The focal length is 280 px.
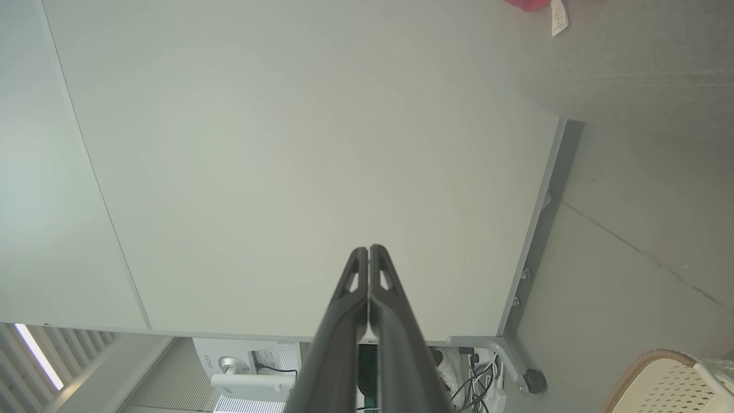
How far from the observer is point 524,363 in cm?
85.7

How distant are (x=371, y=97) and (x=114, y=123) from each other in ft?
1.871

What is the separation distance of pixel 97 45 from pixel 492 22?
81.3 centimetres

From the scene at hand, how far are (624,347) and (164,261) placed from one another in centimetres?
110.2

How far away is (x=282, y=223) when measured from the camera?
0.750m

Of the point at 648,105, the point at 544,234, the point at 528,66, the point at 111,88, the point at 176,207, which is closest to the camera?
the point at 648,105

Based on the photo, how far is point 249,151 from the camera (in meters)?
0.663

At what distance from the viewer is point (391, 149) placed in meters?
0.690

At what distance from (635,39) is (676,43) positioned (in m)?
0.031

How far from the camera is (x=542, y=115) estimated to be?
0.656 meters

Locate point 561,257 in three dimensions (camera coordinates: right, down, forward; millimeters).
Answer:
(521, 75, 750)

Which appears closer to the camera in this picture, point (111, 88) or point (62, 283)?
point (111, 88)

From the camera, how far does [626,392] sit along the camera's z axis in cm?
38.2

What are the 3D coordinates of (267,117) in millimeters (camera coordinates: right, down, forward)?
(-230, -258, 643)

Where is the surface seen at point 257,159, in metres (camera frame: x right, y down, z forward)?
(-0.265, -0.171, 0.675)

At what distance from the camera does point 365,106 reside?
651mm

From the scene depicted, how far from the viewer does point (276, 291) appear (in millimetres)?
840

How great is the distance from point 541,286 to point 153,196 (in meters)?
1.081

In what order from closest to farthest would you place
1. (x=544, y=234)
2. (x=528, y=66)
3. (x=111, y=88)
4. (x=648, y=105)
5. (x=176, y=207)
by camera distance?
(x=648, y=105) < (x=528, y=66) < (x=111, y=88) < (x=176, y=207) < (x=544, y=234)

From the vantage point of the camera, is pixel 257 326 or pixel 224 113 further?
pixel 257 326

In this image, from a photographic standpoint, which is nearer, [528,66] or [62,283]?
[528,66]

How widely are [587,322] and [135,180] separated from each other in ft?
3.675

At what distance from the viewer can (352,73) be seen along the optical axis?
0.622 metres
